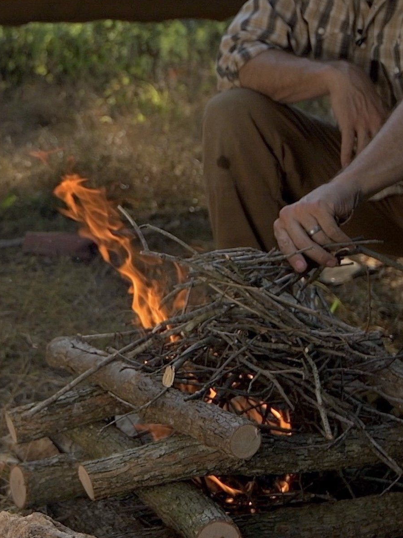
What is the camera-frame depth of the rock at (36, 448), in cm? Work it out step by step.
Opposite edges: (16, 455), (56, 445)
Real size parallel to the image plane: about 11.0 cm
Size in the image = sqrt((56 - 16)^2 + (455 - 445)^2) = 41 px
Focal length: about 1070 px
Depth = focal length * real size / size in the image = 1070 * 11.0 / 41 = 287.1 cm
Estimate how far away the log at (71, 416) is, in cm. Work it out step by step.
Opposite edges: (9, 434), (119, 400)
Real size parallel to the image plane: about 25.0 cm
Size in the image = sqrt((119 - 9)^2 + (434 - 400)^2) = 115 px
Depth = focal length * real size / size in the image = 1070 * 25.0 / 115 = 232.6 cm
